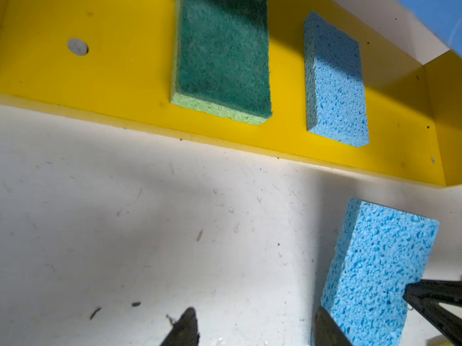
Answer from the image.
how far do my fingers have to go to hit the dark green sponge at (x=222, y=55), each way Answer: left by 0.019 m, up by 0.094 m, forward by 0.118 m
